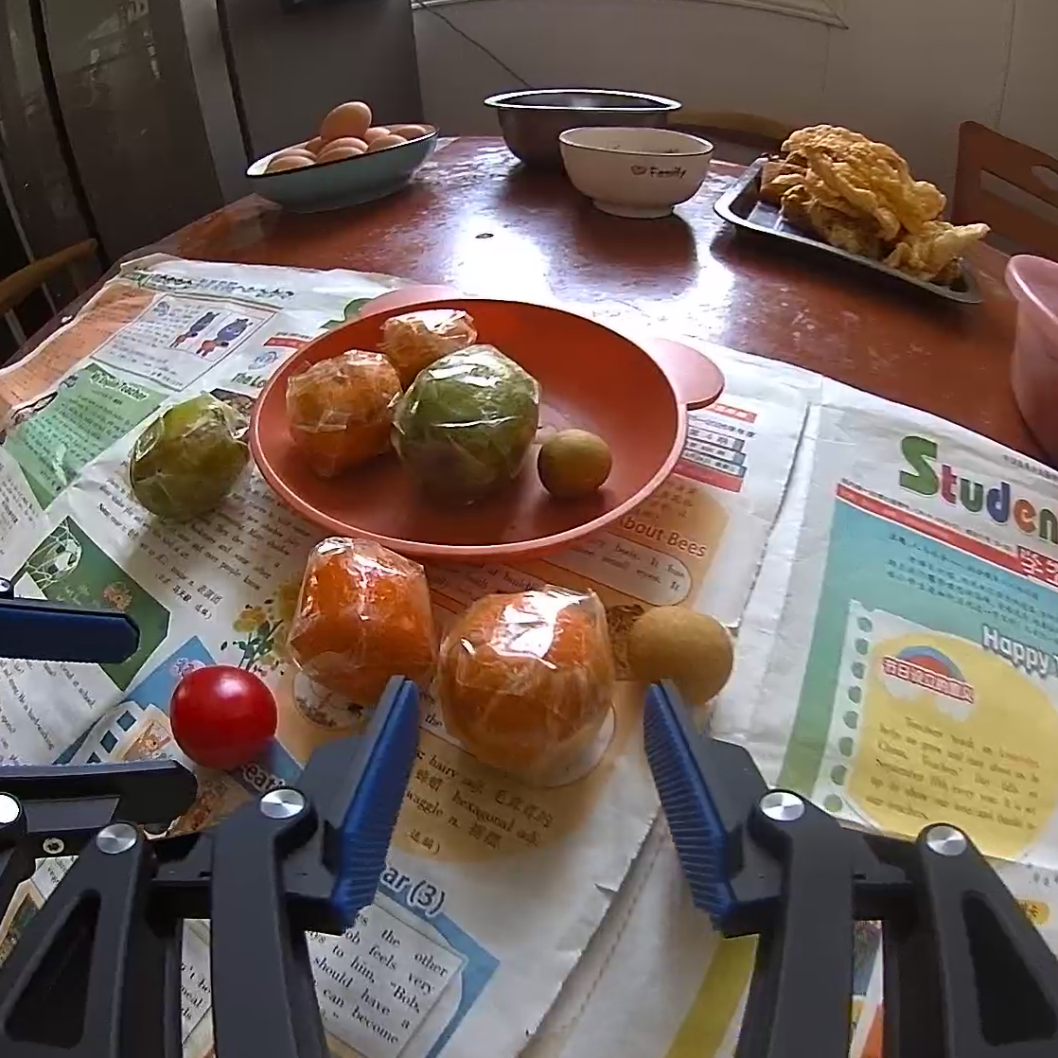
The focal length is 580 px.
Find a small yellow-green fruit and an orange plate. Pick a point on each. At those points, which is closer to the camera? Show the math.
Small yellow-green fruit: pixel (681, 645), depth ≈ 13.6 cm
Orange plate: pixel (603, 385), depth ≈ 21.5 cm
Comparison: 13.6 < 21.5
Closer: small yellow-green fruit
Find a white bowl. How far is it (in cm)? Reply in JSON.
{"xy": [634, 171], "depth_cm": 32.6}
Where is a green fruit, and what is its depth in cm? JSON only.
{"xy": [187, 457], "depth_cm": 17.6}
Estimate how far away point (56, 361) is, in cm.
30.9
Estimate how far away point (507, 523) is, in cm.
18.7
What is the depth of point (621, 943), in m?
0.111
